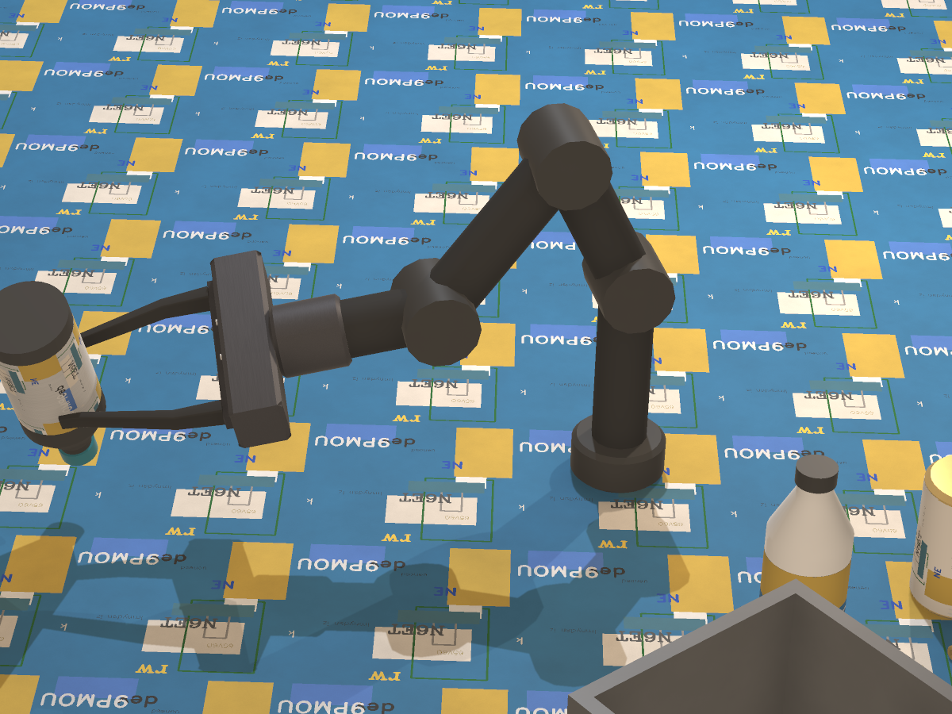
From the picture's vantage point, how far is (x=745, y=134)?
261.4 cm

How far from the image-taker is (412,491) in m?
2.06

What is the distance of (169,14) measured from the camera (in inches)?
111.68

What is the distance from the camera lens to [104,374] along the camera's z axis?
7.215ft

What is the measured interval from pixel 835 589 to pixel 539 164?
38.4 centimetres

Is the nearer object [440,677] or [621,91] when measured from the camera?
[440,677]

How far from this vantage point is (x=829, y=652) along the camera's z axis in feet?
5.47

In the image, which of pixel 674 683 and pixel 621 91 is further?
pixel 621 91

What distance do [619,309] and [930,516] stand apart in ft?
0.94

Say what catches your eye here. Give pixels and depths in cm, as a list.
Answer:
- bottle [47,369]: 186.6 cm

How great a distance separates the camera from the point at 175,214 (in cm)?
244.5

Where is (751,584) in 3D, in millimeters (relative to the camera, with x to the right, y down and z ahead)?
(215, 177, 1962)

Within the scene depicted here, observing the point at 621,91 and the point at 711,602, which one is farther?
the point at 621,91

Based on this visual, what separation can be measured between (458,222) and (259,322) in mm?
553

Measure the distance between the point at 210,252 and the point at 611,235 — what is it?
22.27 inches

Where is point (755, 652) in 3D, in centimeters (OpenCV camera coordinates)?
(18.6, 19.7, 167.5)

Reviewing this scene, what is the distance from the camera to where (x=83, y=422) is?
1.91 m

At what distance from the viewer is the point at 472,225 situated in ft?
6.30
